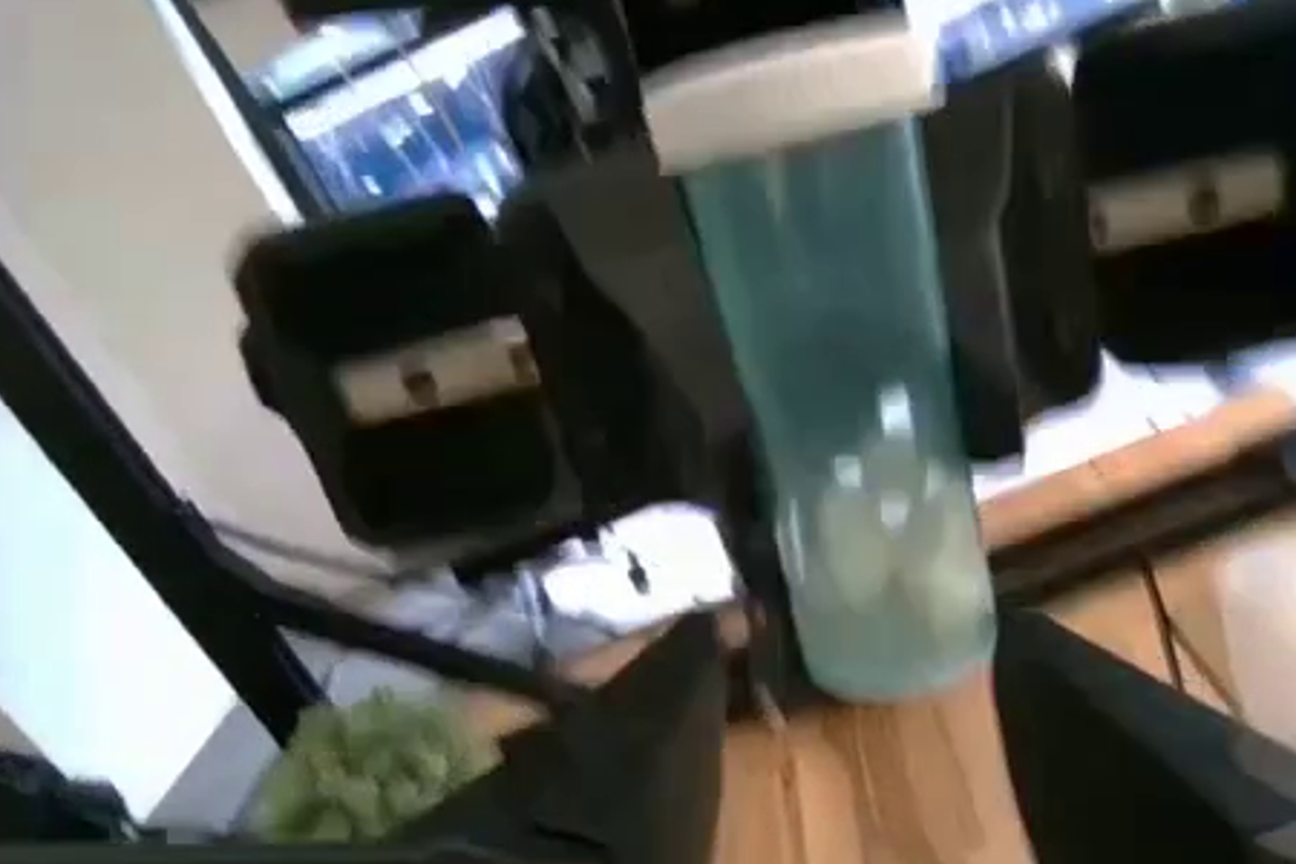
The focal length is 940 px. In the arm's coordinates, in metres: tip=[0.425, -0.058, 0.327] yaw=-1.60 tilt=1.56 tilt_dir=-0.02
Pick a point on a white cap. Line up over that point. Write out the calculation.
White cap: at (819, 59)
Spot straight below the gripper: (876, 645)
Offset right in the picture ≈ 0.015 m (measured parallel to the ground, though from here the point appears left of the landing spot)
Offset up in the picture ≈ -0.001 m
Picture right, in the arm's axes = (cos(yaw), sin(yaw)) = (cos(-1.60), sin(-1.60)) = (-0.029, -1.000)
Picture up, in the arm's axes = (-sin(yaw), cos(yaw)) = (1.000, -0.029)
Move = offset right × picture right + offset up × picture up = 0.015 × (-0.029, -1.000) + (-0.001) × (1.000, -0.029) = (-0.001, -0.015) m
New position = tip + move = (0.425, -0.058) + (-0.001, -0.015) = (0.424, -0.073) m
Length of the move = √((-0.001)² + (-0.015)²) = 0.015 m
Lined up before the move (within 0.02 m)? 0.015 < 0.02, so yes
